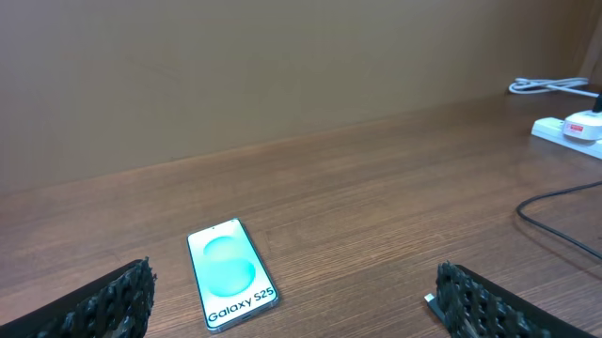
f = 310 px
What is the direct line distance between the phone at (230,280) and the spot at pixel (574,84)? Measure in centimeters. 96.9 centimeters.
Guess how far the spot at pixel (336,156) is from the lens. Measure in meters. 0.561 meters.
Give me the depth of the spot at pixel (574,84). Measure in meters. 0.782 meters.
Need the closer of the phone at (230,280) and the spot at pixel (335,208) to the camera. The phone at (230,280).
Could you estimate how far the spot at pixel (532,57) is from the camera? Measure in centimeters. 77.4 centimeters.
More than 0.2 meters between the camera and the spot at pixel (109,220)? Yes.
